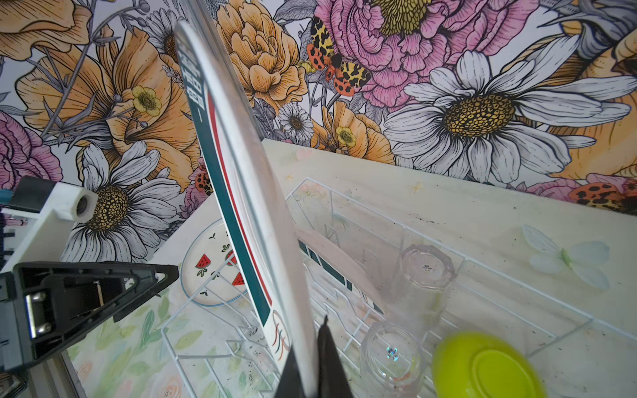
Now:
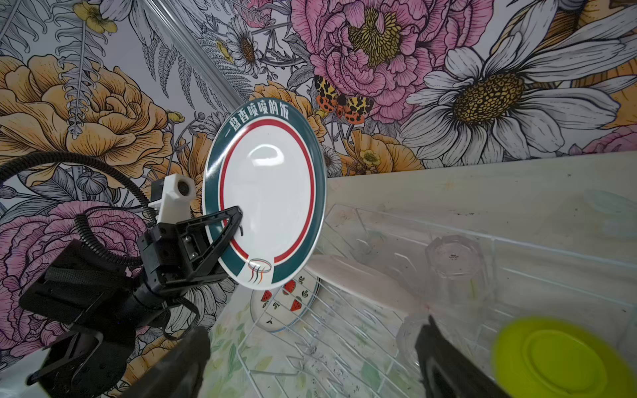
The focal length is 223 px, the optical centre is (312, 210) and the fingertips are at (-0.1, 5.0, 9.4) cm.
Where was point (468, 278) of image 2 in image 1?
[437, 291]
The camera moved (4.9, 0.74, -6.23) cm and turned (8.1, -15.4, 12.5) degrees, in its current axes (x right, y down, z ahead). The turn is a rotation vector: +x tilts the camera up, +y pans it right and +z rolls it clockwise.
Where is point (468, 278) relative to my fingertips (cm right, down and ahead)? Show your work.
Match in image 1: (437, 291)
Lens distortion: small
Without the rotation = (437, 291) rotated by (-8.1, 15.4, -12.5) degrees = (571, 308)
Parallax in x = 571 - 468 = 103 px
Pixels from centre = 571 - 312 = 259 px
Depth = (focal length · move right - pixels from centre · move ahead) / parallax = (223 · 4.9 - 259 · (-6.23)) / 103 = (1092.7 - (-1613.57)) / 103 = 2706.27 / 103 = 26.3 cm
Right of the camera ≈ 18.5 cm
Down from the camera ≈ 7.4 cm
Offset = (right, down, depth) - fingertips = (18.5, 7.4, 26.3) - (-0.1, 5.0, 9.4) = (18.6, 2.4, 16.9) cm
If I closed now, would that point be between the fingertips? no
